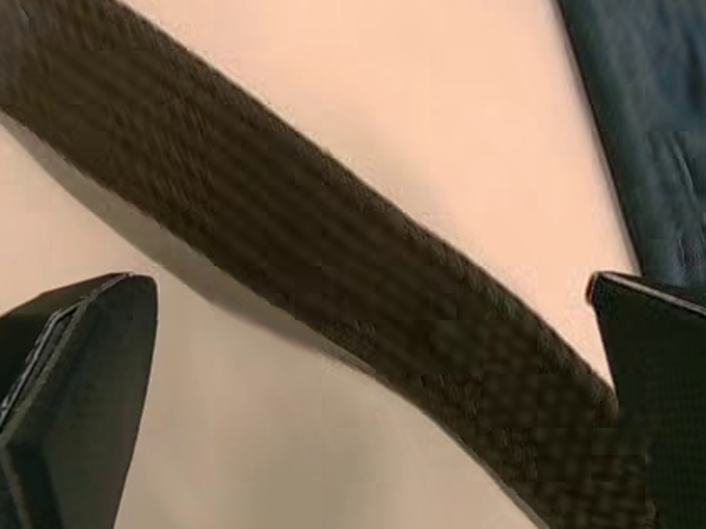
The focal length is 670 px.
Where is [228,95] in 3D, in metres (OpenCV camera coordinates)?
(-0.029, -0.038, 0.151)

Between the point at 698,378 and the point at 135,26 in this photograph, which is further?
the point at 135,26

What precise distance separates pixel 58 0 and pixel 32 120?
27 mm

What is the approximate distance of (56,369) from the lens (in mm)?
64

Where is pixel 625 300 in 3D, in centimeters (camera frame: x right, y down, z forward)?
(3.7, 0.5, 9.2)

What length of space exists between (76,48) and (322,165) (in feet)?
0.200

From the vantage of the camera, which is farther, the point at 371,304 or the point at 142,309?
the point at 371,304

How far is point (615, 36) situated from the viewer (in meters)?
0.228

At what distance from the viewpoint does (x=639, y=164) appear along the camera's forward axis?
20.4 centimetres

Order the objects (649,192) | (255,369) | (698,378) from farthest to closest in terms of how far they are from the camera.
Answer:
(649,192) → (255,369) → (698,378)

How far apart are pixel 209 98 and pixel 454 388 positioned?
84mm

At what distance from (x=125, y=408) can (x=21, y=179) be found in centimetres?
8.6

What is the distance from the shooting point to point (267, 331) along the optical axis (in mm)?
145

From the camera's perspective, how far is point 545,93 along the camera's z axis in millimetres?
220

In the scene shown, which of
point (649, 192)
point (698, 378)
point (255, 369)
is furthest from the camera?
point (649, 192)

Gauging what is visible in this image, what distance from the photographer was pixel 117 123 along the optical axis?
5.86 inches

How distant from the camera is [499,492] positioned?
14.4 cm

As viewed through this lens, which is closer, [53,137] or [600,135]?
[53,137]

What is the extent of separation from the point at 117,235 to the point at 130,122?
0.026m

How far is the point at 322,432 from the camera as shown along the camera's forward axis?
13.7cm

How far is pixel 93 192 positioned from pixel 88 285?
75 mm

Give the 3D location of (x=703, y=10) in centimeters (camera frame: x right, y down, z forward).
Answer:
(12.6, -9.1, 24.7)

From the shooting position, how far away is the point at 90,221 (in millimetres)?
146
